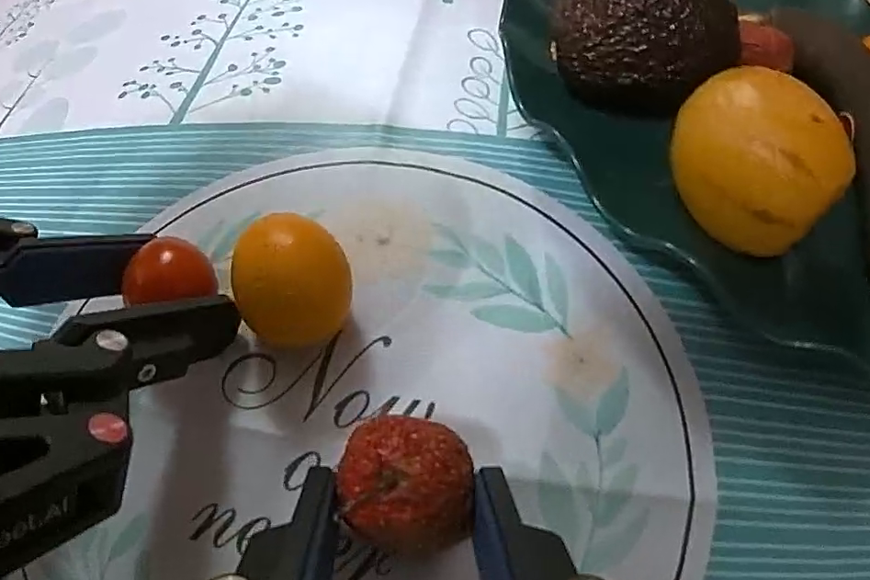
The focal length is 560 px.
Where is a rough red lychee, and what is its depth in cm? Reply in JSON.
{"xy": [405, 494], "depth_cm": 10.3}
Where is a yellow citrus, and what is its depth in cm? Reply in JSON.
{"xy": [759, 159], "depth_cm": 11.1}
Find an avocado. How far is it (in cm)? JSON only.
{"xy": [647, 21], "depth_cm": 13.4}
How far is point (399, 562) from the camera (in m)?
0.123
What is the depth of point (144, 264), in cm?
13.8
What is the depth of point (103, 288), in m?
0.143
